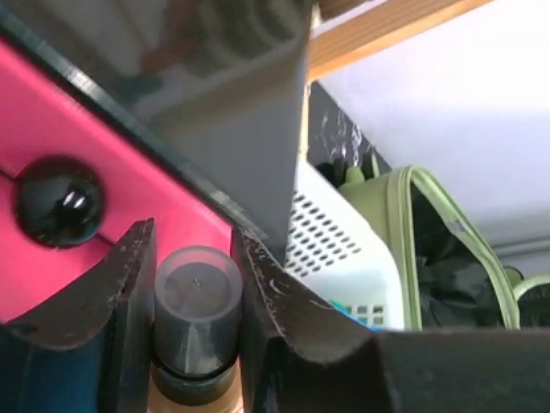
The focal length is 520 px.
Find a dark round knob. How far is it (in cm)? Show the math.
Pixel: (61, 203)
Opposite edges: (15, 203), (105, 203)
Apparent size = 105 − 15 = 90 px
True size ≈ 2.7 cm
Distance from the camera = focal length × true size ÷ apparent size = 520 × 2.7 ÷ 90 = 15.6 cm
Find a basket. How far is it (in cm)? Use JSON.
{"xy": [337, 256], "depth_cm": 46.4}
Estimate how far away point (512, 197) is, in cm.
85.9
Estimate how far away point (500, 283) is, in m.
0.757
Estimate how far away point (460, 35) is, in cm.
62.2
